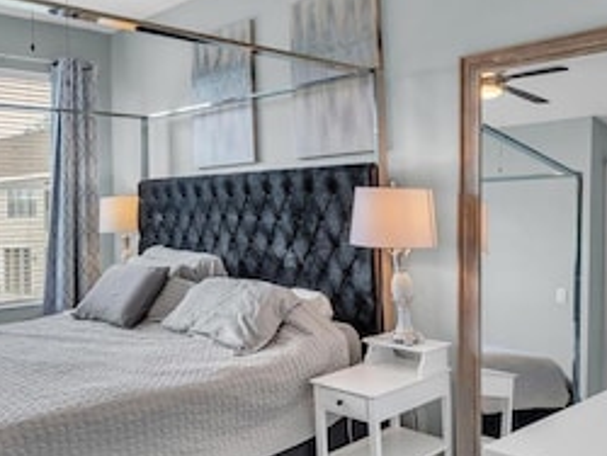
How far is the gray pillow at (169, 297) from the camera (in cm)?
346.1
